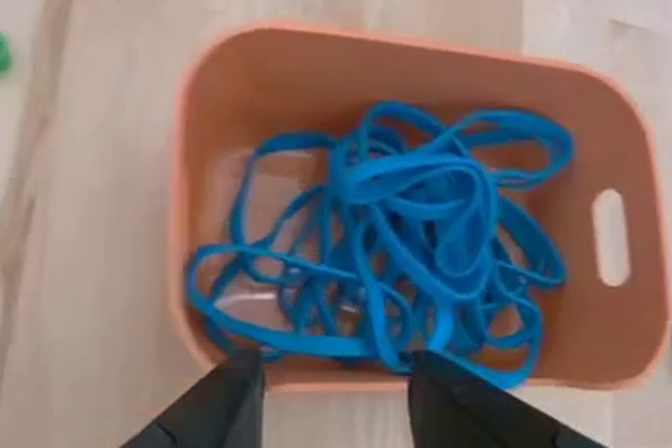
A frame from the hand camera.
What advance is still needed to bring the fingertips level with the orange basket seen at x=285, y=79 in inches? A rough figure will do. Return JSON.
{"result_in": 4}
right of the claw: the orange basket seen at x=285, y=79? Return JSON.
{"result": false}
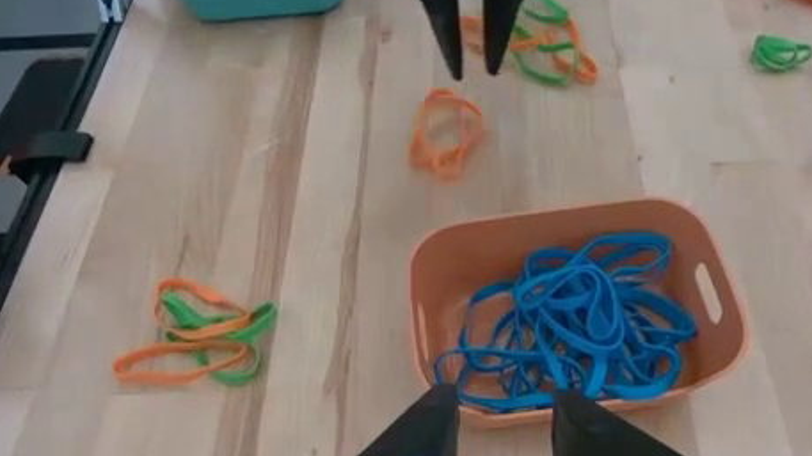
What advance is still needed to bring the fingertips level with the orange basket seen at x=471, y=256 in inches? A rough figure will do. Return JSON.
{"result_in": 8}
